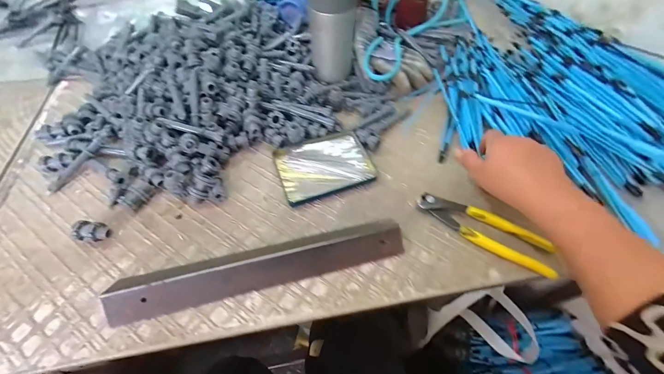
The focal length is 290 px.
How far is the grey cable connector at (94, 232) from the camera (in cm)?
34.2
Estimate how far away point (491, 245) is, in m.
0.347
